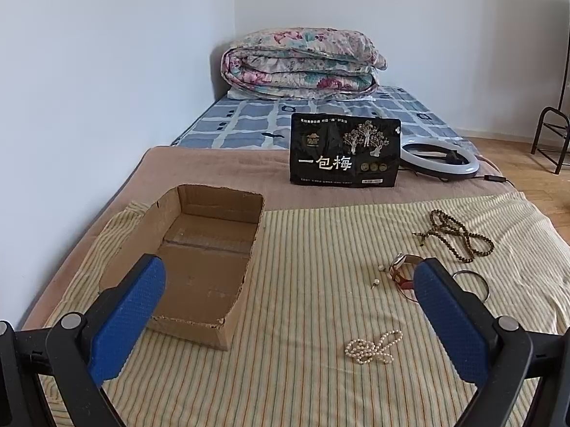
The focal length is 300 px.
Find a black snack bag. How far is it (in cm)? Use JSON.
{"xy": [338, 150], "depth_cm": 61.7}
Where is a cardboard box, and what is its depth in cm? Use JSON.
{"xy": [200, 229], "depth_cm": 48.4}
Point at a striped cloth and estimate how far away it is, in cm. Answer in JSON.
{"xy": [203, 409], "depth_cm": 23.1}
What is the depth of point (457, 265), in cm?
41.0
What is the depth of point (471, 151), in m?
0.840
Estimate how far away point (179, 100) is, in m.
0.946
